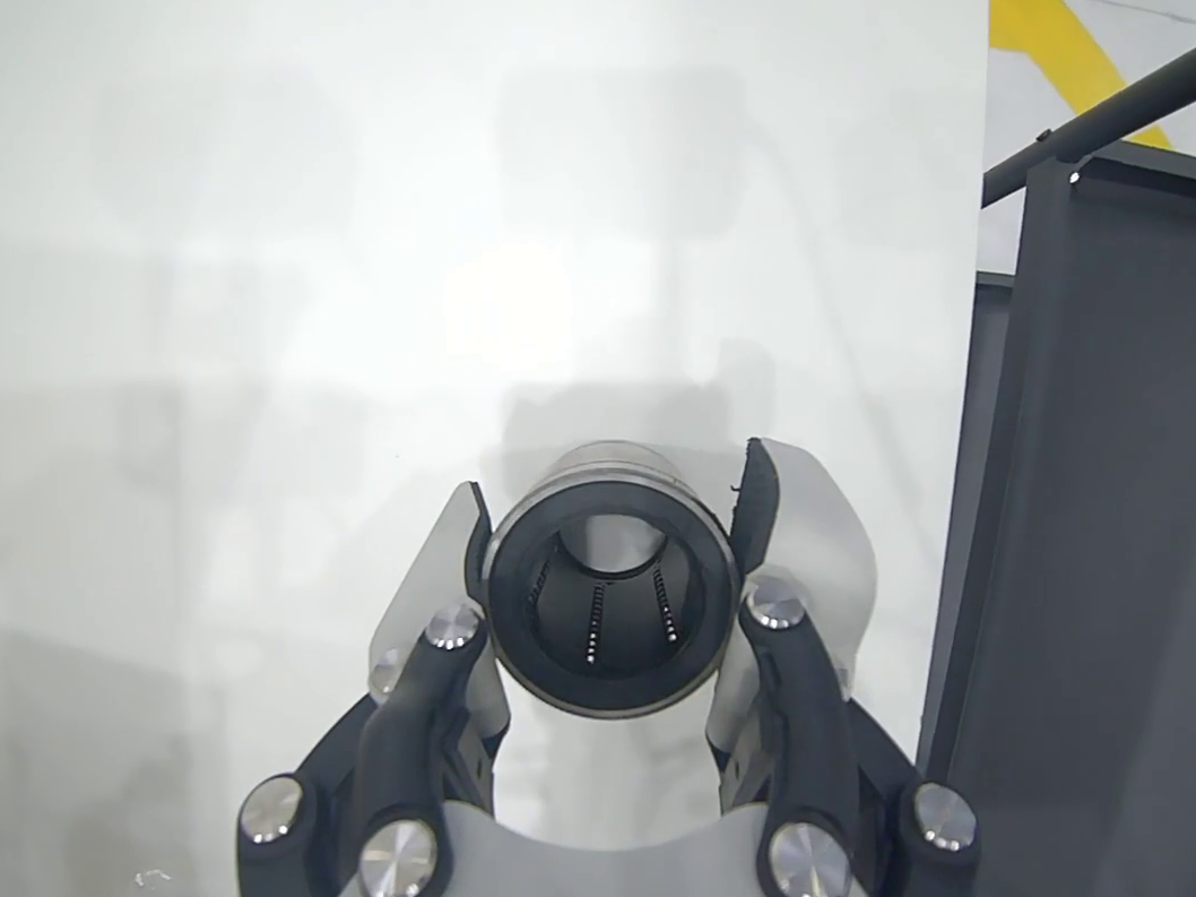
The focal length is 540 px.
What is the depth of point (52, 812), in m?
0.187
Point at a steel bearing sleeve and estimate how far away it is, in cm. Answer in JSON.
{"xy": [612, 610], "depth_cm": 13.3}
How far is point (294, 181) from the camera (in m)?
0.147
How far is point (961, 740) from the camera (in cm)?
42.1
